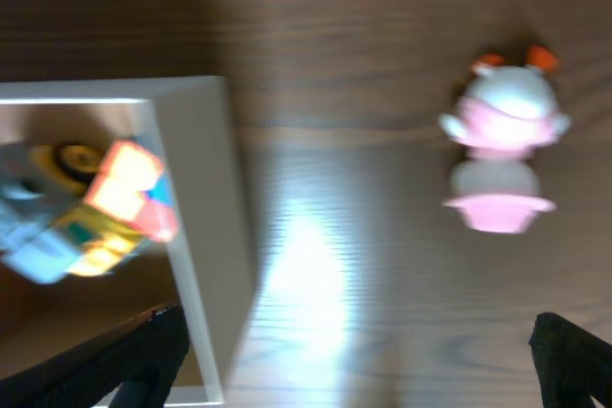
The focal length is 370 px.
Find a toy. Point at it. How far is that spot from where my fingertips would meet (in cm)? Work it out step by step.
Where the fingertips would meet: pixel (355, 337), depth ≈ 9.5 cm
Toy: pixel (511, 122), depth ≈ 21.7 cm
Ahead = object depth − fingertip depth = 21.7 − 9.5 = 12.2 cm
Right of the fingertips ≈ 9.3 cm
Down from the fingertips ≈ -8.2 cm
Straight-line distance = √(ahead² + right² + down²) = √(12.2² + 9.3² + (-8.2)²) = 17.4 cm
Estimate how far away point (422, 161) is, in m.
0.271
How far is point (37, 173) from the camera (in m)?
0.221
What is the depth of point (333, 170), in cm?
27.4
